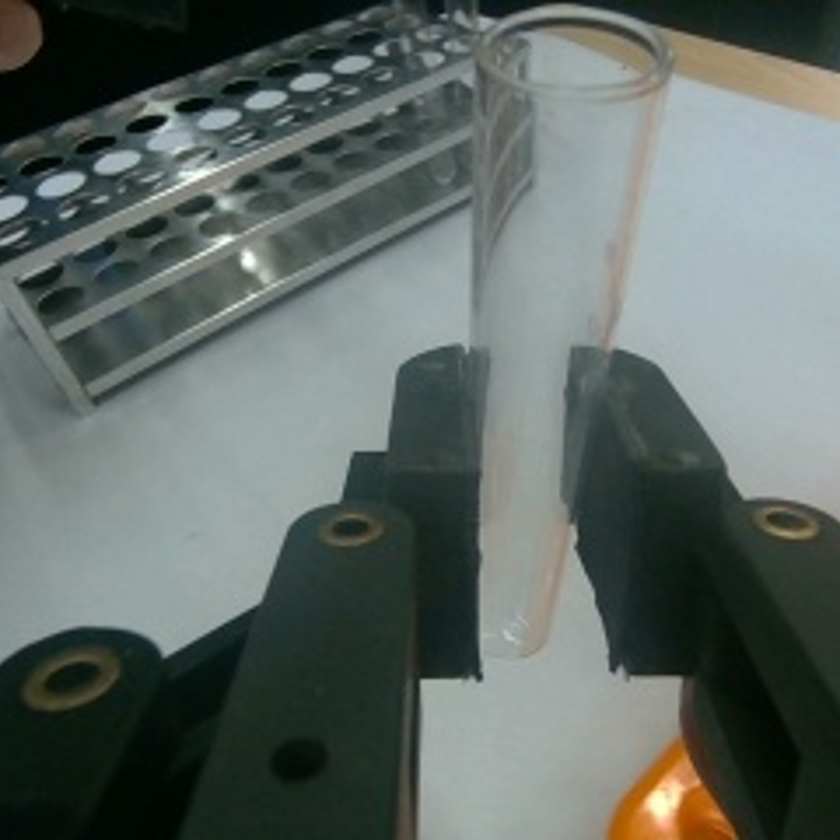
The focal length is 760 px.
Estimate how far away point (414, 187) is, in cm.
37.1
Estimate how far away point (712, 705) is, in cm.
7.4
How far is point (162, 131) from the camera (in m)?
0.321
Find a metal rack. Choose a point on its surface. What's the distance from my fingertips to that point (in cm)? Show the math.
Where the fingertips would meet: at (528, 464), depth ≈ 11.2 cm
Metal rack: at (274, 204), depth ≈ 32.7 cm
Ahead = object depth - fingertip depth = 32.7 - 11.2 = 21.5 cm
Right of the fingertips ≈ -9.2 cm
Down from the fingertips ≈ -9.9 cm
Total distance = sqrt(ahead^2 + right^2 + down^2) = sqrt(21.5^2 + (-9.2)^2 + (-9.9)^2) = 25.4 cm
